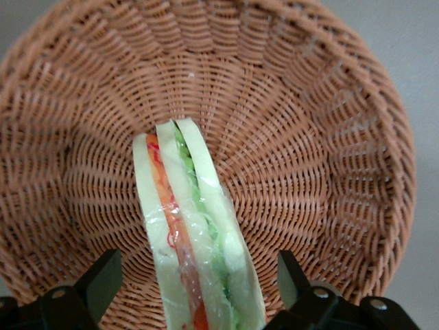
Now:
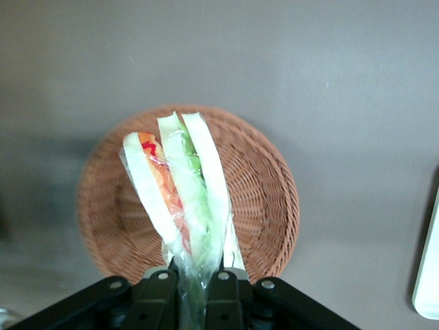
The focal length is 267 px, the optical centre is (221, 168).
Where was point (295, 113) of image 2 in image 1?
[397, 30]
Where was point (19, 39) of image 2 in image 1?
out of view
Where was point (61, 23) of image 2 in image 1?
out of view
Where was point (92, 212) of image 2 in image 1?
[6, 191]
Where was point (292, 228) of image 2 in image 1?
[393, 239]
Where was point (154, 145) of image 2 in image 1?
moved
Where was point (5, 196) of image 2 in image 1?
out of view
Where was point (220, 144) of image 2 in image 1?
[260, 76]
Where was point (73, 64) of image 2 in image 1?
out of view
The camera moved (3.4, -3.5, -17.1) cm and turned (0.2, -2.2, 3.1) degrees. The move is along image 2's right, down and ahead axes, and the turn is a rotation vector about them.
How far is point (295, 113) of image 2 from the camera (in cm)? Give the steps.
In image 1: (397, 30)
Lens distortion: small
Without the rotation = (397, 30) rotated by (-0.2, 2.2, -3.1) degrees = (404, 18)
Disparity in x = 404 − 295 = 109 px
Pixels from centre = 404 − 221 = 183 px
Depth = (focal length × move right − pixels from centre × move ahead) ÷ disparity = (267 × 3.4 − 183 × (-17.1)) ÷ 109 = (907.8 − (-3129.3)) ÷ 109 = 4037.1 ÷ 109 = 37.0 cm
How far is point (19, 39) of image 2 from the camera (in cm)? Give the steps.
In image 1: out of view, so can't triangulate
Estimated depth ≈ 35.7 cm
